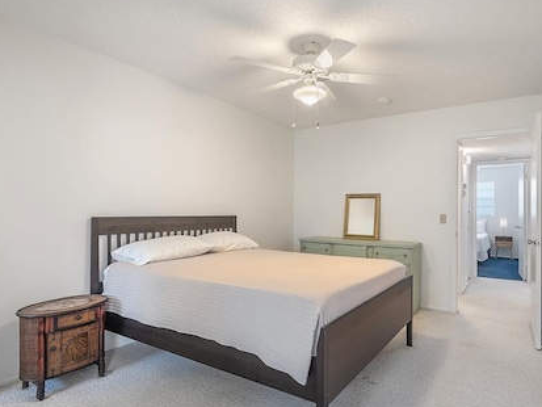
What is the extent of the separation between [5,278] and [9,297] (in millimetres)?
135

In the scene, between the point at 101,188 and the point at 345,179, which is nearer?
the point at 101,188

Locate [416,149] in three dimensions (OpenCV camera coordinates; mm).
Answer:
(1900, -702, 4193)

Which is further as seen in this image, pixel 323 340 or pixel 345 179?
pixel 345 179

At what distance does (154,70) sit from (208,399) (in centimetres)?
282

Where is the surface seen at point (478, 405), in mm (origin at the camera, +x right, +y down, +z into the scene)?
(1307, 1264, 1977)

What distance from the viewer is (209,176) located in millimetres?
3972

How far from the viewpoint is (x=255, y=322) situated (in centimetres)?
189

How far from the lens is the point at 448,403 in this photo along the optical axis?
2.01m

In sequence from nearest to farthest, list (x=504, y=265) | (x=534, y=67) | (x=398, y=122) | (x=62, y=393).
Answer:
(x=62, y=393), (x=534, y=67), (x=398, y=122), (x=504, y=265)

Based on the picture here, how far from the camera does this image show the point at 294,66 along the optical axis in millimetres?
2422

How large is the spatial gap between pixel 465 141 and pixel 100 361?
448cm

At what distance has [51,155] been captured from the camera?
2.72m

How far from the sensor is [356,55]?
8.91ft

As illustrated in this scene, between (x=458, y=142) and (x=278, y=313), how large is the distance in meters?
3.37

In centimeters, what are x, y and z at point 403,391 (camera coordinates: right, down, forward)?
(90, 127, 217)

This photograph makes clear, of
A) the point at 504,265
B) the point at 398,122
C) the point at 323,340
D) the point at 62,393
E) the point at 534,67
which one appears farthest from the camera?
the point at 504,265

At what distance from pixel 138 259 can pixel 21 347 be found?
87 cm

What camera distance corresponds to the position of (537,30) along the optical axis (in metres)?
2.22

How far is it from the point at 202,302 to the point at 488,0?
2.55 metres

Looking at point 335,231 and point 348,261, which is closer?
point 348,261

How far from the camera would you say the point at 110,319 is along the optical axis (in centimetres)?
280

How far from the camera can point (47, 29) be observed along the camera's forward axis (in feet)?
8.62
